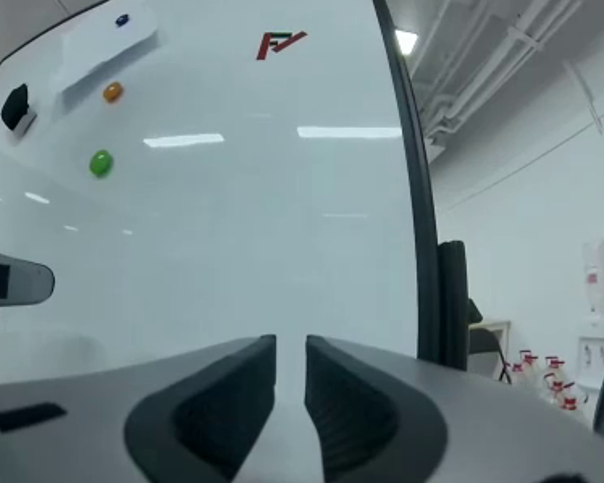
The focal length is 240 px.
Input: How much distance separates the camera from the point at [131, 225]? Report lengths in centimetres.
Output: 21.3 cm
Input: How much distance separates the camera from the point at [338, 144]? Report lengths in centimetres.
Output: 21.9 cm
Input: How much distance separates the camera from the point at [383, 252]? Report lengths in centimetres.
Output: 20.0 cm
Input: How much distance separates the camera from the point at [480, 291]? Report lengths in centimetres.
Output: 241.8 cm
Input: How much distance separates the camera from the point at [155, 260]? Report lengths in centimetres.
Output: 20.5 cm
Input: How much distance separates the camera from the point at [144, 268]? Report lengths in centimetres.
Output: 20.4 cm
